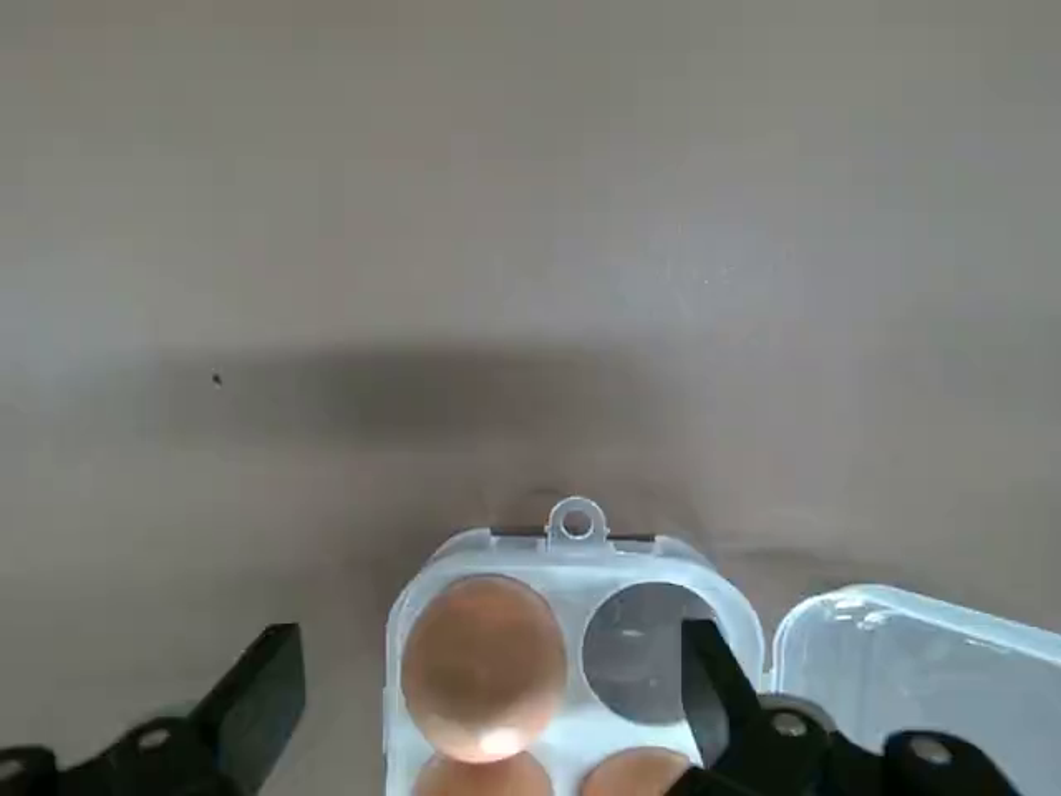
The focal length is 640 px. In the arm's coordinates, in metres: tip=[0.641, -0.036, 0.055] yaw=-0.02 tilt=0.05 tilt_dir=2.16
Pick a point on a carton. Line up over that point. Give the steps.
Carton: at (574, 639)
Where the gripper would land: (500, 610)
Error right in the picture ≈ 0.019 m
Error up in the picture ≈ -0.014 m
Picture right, in the arm's axes = (cos(yaw), sin(yaw)) = (cos(-0.02), sin(-0.02)) = (1.000, -0.020)
Picture up, in the arm's axes = (-sin(yaw), cos(yaw)) = (0.020, 1.000)
Move = error right * picture right + error up * picture up = 0.019 * (1.000, -0.020) + (-0.014) * (0.020, 1.000) = (0.019, -0.014) m
Target = tip + move = (0.641, -0.036) + (0.019, -0.014) = (0.660, -0.050) m
Length of the move = sqrt(0.019^2 + (-0.014)^2) = 0.024 m
Lined up already (within 0.02 m)? 0.024 >= 0.02, so no
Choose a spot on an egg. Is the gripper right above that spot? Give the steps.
Egg: at (483, 664)
Where the gripper would land: (500, 610)
Error right in the picture ≈ -0.004 m
Error up in the picture ≈ -0.010 m
Picture right, in the arm's axes = (cos(yaw), sin(yaw)) = (cos(-0.02), sin(-0.02)) = (1.000, -0.020)
Picture up, in the arm's axes = (-sin(yaw), cos(yaw)) = (0.020, 1.000)
Move = error right * picture right + error up * picture up = -0.004 * (1.000, -0.020) + (-0.010) * (0.020, 1.000) = (-0.004, -0.010) m
Target = tip + move = (0.641, -0.036) + (-0.004, -0.010) = (0.637, -0.046) m
Length of the move = sqrt((-0.004)^2 + (-0.010)^2) = 0.011 m
Lined up (within 0.02 m)? 0.011 < 0.02, so yes
